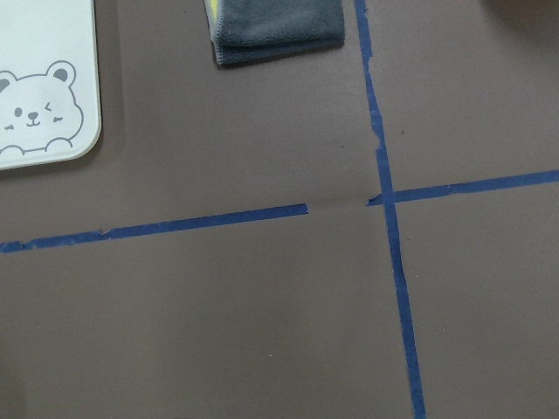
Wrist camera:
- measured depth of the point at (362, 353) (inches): 13.7
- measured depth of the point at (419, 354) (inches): 13.5
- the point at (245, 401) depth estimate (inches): 13.9
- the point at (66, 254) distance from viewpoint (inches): 15.0
